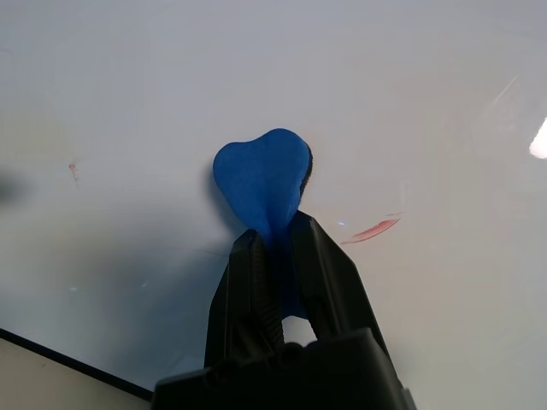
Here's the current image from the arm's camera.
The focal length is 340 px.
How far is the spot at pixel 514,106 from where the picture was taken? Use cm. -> 14.7
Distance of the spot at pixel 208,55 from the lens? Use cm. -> 16.2
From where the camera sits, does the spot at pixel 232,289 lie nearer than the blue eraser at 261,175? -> Yep
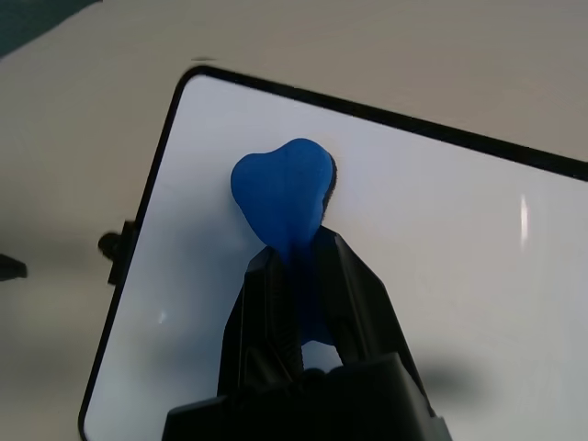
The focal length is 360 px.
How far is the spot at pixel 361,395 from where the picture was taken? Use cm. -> 6.1
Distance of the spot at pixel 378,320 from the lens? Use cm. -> 8.3
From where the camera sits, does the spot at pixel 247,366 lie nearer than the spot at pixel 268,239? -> Yep
